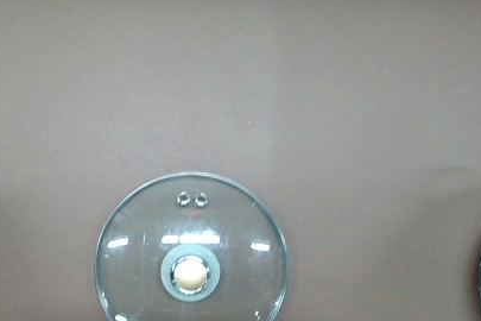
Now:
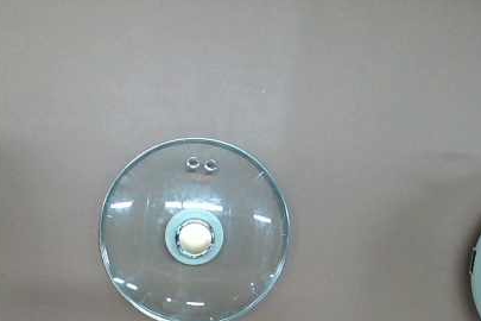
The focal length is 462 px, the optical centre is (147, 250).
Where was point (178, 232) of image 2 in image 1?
[173, 270]
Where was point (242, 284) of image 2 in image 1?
[246, 315]
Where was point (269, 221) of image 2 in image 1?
[266, 250]
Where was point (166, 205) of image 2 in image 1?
[161, 241]
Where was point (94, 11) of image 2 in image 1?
[74, 57]
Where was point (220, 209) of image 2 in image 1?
[215, 242]
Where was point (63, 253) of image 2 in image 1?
[60, 298]
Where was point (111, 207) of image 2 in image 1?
[105, 249]
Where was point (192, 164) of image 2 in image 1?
[183, 200]
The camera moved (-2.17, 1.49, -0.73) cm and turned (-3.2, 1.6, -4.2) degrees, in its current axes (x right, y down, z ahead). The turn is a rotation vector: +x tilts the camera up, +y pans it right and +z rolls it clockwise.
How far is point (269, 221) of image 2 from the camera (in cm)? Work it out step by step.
In image 1: (266, 250)
Lens distortion: small
Corrected for the turn = (266, 250) rotated by (3.2, -1.6, 4.2) degrees = (253, 232)
Shift in x = 253 - 269 = -16 px
Pixels from centre = 253 - 147 = 106 px
Depth = (focal length · move right - pixels from centre · move ahead) / shift = (462 · (-2.17) - 106 · (-0.73)) / (-16) = (-1002.54 - (-77.38)) / (-16) = -925.16 / (-16) = 57.8 cm
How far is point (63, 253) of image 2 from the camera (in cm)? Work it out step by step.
In image 1: (60, 298)
Lens distortion: small
Corrected for the turn = (60, 298) rotated by (3.2, -1.6, 4.2) degrees = (45, 265)
Shift in x = 45 - 63 = -18 px
Pixels from centre = 45 - 147 = -102 px
Depth = (focal length · move right - pixels from centre · move ahead) / shift = (462 · (-2.17) - (-102) · (-0.73)) / (-18) = (-1002.54 - 74.46) / (-18) = -1077 / (-18) = 59.8 cm
